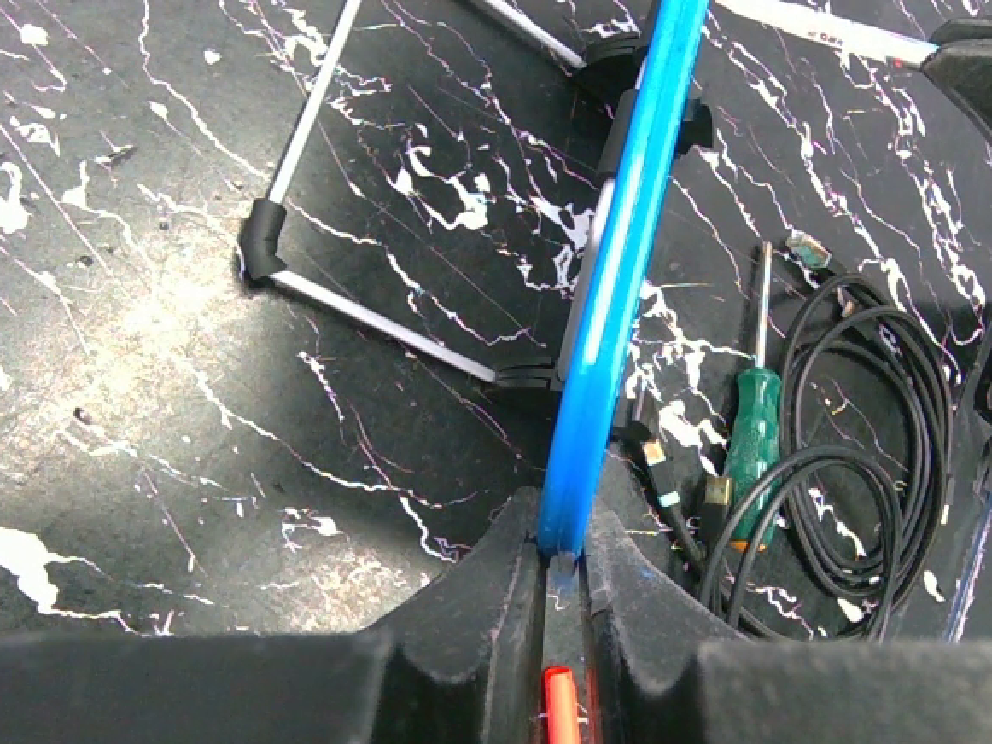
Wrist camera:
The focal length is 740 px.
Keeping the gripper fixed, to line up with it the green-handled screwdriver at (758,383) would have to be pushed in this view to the left.
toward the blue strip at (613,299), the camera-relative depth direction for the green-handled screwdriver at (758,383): closer
